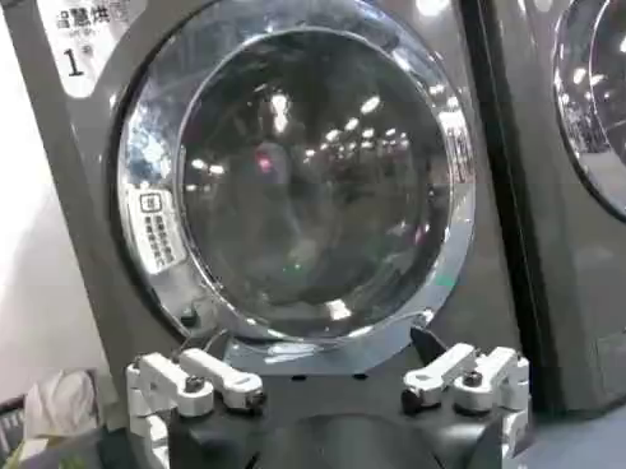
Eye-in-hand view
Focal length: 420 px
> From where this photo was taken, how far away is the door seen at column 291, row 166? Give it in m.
0.635 m.
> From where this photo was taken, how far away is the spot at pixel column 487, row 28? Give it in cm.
78.1 cm.
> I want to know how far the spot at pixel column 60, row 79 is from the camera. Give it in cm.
51.4 cm.
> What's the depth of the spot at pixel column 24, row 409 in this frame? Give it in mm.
1024 mm.
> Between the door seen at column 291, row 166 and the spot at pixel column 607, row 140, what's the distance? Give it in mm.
641 mm.
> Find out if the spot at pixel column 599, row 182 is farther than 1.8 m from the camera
No.
